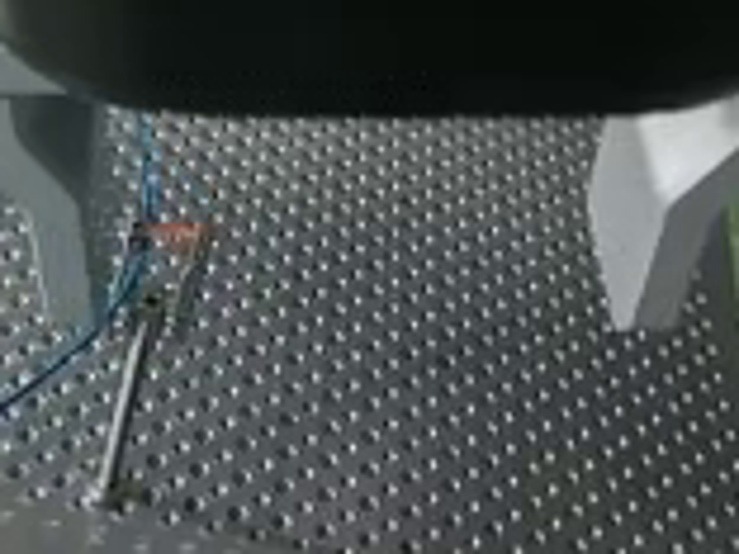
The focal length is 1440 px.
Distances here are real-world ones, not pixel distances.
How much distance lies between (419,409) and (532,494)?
6.8 cm

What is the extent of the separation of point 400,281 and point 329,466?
139mm

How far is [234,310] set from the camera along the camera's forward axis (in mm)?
731

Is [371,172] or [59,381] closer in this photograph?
[59,381]

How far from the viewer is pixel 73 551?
0.607 meters

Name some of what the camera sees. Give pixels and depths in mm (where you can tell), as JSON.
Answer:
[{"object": "slim post", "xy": [125, 404], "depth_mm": 600}, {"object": "clip", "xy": [168, 248]}]

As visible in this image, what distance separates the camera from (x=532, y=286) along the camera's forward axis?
808 millimetres

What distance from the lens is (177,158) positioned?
0.803 m

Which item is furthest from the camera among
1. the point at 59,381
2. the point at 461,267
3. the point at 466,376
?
the point at 461,267

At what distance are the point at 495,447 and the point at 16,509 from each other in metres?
0.236

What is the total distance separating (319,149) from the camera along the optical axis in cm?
84.3

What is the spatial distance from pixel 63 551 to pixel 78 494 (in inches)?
1.17

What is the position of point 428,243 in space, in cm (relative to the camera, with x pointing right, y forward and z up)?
(3.3, 81.0, 1.9)

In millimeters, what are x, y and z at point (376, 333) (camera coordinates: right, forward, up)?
(4, 749, -29)

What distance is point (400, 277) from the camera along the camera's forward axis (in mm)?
782

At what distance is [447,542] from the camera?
0.665m

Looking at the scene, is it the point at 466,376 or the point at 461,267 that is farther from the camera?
the point at 461,267

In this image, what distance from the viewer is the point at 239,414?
68.6 centimetres
